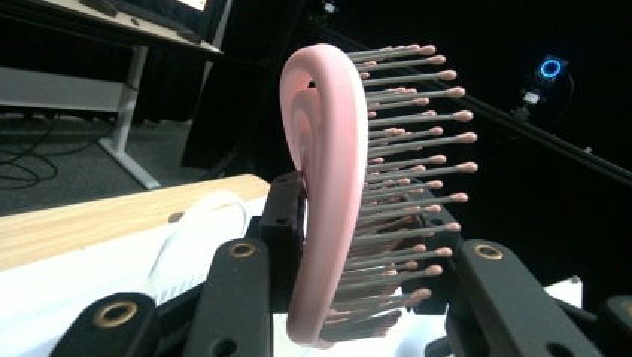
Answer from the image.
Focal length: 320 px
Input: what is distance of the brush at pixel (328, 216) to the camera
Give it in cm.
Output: I'd estimate 6.1 centimeters.
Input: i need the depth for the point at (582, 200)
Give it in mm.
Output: Close to 1053 millimeters.
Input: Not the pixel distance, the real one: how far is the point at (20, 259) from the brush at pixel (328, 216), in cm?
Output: That's roughly 39.3 centimeters.
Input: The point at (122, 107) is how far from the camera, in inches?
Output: The point at (122, 107) sits about 62.8 inches away.
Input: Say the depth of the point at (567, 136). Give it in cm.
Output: 106.7 centimeters, roughly.
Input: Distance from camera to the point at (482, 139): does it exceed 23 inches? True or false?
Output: True.
